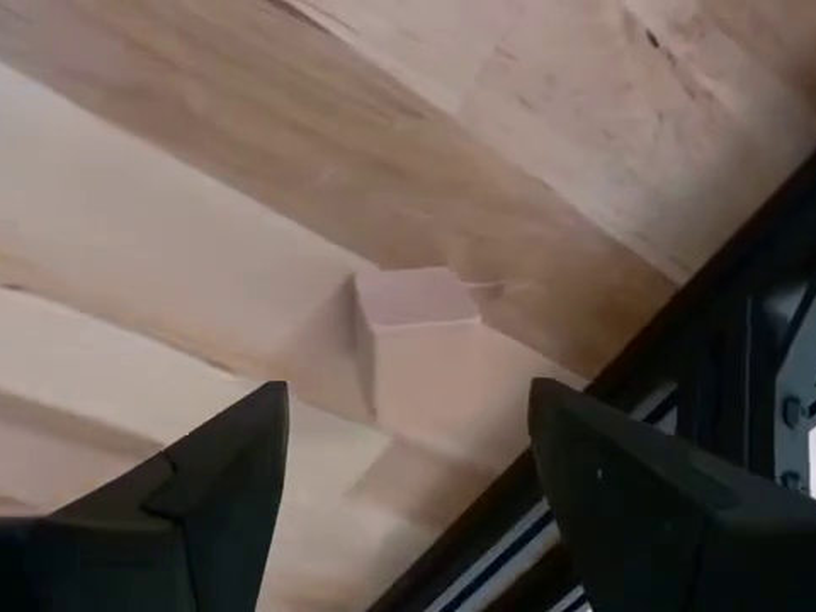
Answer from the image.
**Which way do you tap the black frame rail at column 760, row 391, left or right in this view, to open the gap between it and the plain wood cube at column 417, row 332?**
Right.

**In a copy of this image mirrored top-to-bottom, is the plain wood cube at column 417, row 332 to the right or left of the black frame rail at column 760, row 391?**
Left.

